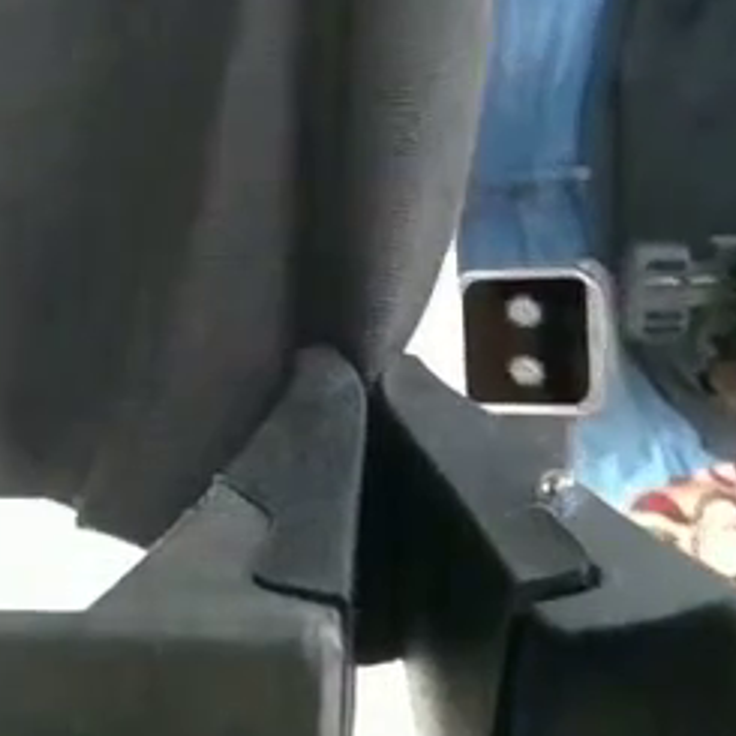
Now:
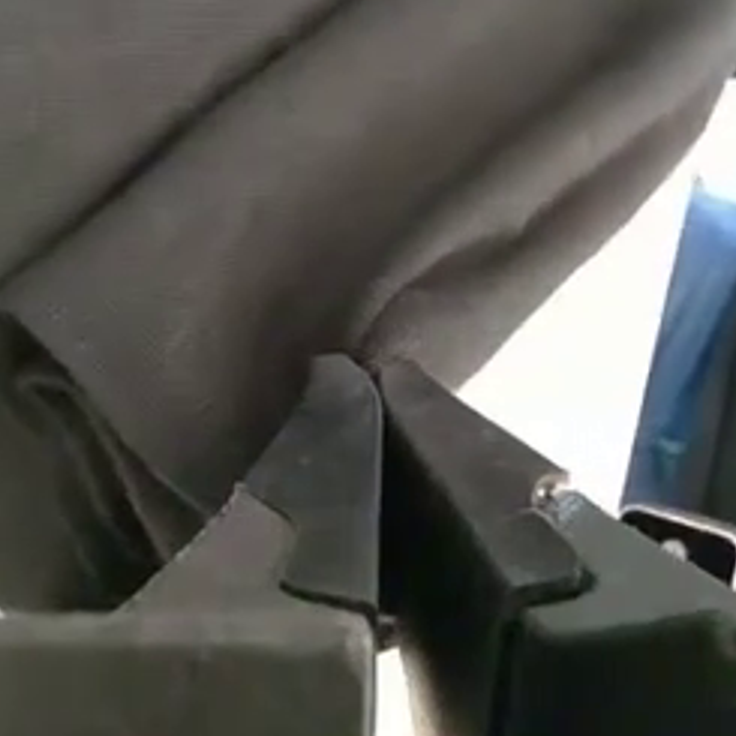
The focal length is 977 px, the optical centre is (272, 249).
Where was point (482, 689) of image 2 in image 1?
on the gripper
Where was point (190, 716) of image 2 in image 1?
on the gripper
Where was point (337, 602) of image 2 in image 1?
on the gripper
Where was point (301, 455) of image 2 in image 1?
on the gripper
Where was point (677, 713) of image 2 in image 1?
on the gripper
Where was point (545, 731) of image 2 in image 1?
on the gripper
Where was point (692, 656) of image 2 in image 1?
on the gripper
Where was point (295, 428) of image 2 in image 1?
on the gripper
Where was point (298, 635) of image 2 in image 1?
on the gripper
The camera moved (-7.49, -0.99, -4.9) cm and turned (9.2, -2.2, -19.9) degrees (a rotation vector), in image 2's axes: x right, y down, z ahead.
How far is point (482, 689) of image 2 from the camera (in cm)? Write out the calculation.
Same point in image 1: it moves with the camera, so can't triangulate
Depth by eye ~ 6.4 cm
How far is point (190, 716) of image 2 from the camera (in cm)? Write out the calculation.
Same point in image 1: it moves with the camera, so can't triangulate
Depth by eye ~ 3.5 cm
